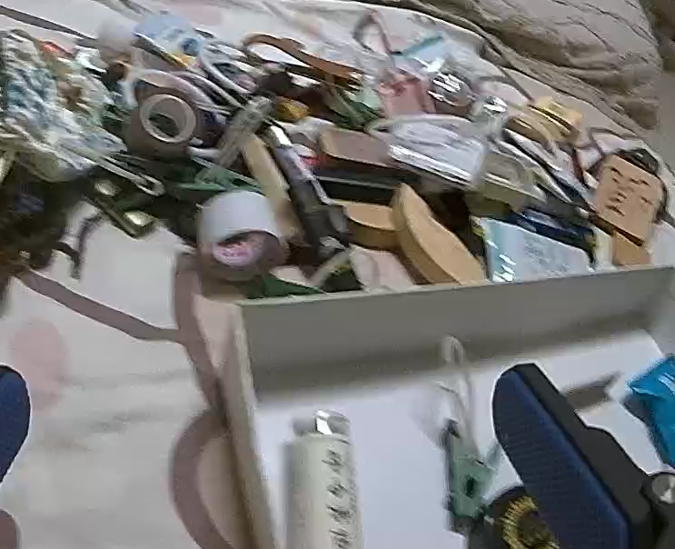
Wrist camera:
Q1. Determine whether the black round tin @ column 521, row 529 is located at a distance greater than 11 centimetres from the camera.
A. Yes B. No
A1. A

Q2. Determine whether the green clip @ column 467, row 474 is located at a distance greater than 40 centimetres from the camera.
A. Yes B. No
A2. B

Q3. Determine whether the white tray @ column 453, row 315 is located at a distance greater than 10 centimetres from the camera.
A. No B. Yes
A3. B

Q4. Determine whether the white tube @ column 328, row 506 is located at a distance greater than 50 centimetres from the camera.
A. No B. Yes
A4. A

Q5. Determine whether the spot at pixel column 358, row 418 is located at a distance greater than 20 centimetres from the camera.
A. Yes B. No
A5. A

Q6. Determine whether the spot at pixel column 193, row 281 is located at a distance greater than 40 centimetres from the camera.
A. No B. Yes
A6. A

